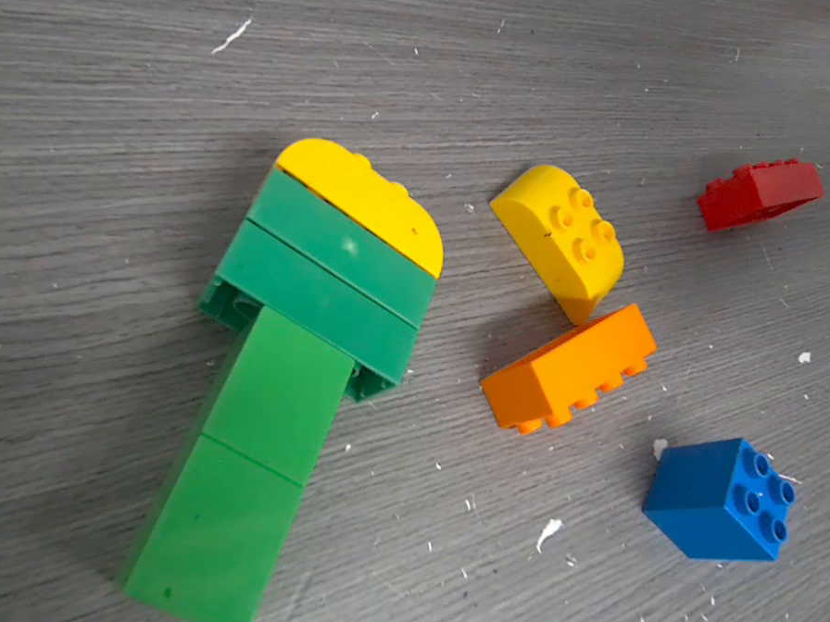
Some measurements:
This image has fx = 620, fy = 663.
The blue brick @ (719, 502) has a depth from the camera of 23 cm.
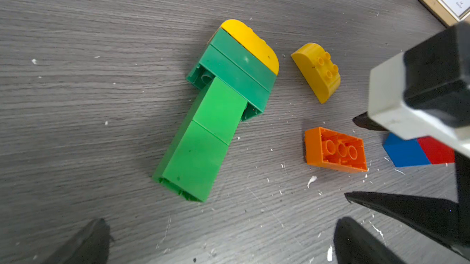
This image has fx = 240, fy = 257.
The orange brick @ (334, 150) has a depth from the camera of 23 cm.
